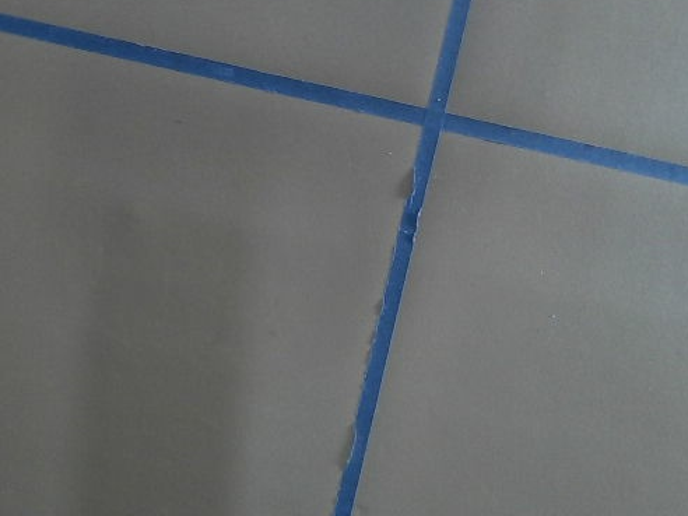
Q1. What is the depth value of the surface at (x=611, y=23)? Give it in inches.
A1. 14.3

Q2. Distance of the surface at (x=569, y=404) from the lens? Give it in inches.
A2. 14.9

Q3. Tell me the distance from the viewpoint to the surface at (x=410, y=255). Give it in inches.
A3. 14.5

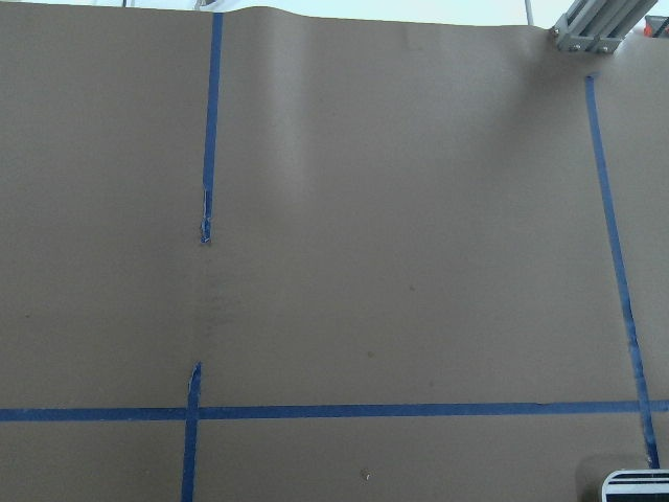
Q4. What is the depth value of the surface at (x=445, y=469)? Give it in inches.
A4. 16.2

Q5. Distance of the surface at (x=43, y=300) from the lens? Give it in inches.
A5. 16.6

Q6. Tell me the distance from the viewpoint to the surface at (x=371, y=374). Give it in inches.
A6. 16.9

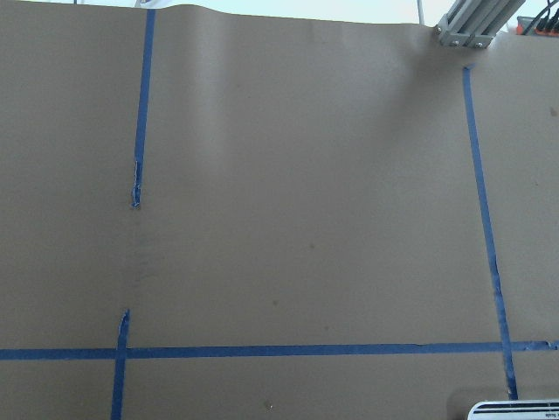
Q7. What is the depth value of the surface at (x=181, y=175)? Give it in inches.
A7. 17.8

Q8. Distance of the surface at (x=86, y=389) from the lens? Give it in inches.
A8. 15.2

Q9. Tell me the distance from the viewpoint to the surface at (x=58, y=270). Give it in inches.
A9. 16.2

